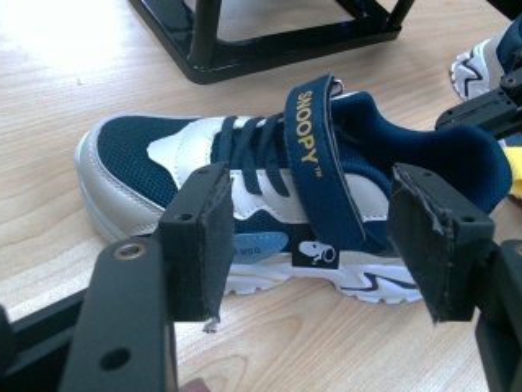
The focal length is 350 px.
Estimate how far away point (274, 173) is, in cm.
16.9
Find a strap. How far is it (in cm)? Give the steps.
Location: (333, 214)
Endpoints: (291, 171), (338, 161)
Size in the image = sqrt((338 - 291)^2 + (171 - 161)^2) = 48 px
Real size: about 2.2 cm
Depth = focal length * real size / size in the image = 350 * 2.2 / 48 = 16.0 cm
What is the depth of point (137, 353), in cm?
5.0
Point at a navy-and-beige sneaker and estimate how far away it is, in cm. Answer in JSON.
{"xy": [310, 157], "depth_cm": 15.6}
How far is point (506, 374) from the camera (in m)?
0.06
